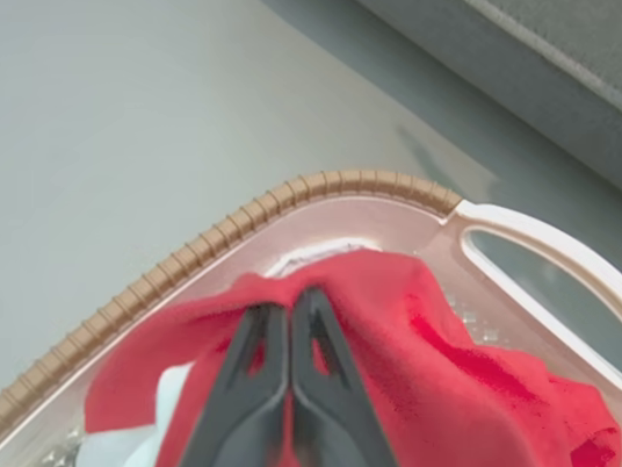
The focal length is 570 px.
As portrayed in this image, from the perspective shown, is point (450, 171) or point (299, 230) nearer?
point (299, 230)

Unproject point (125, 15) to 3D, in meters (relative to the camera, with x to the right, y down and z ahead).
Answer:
(-0.150, -0.176, 0.458)

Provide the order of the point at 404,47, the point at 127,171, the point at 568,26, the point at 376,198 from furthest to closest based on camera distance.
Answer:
the point at 404,47 → the point at 127,171 → the point at 568,26 → the point at 376,198

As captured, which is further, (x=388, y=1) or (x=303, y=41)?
(x=303, y=41)

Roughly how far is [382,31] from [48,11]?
0.277 m

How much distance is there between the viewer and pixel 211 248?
216mm

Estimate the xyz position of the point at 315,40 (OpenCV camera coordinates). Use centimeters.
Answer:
(0.3, -16.1, 48.5)

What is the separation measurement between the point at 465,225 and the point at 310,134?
219 mm

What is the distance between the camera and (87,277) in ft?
1.168

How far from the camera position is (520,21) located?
355 millimetres

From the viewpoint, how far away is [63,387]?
0.612ft

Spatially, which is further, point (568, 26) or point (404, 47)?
point (404, 47)

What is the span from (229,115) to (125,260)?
5.56 inches

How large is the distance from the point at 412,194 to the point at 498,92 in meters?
0.211

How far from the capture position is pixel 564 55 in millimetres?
351

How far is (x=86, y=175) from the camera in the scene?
38.9 cm

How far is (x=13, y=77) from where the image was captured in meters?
0.412

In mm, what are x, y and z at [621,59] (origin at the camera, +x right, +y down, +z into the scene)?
(174, -97, 332)

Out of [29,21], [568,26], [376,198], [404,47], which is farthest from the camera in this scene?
[404,47]

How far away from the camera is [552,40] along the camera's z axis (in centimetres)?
35.0

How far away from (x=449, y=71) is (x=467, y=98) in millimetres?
29

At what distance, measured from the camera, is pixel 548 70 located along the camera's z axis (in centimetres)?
36.8

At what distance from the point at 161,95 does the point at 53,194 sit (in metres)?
0.113
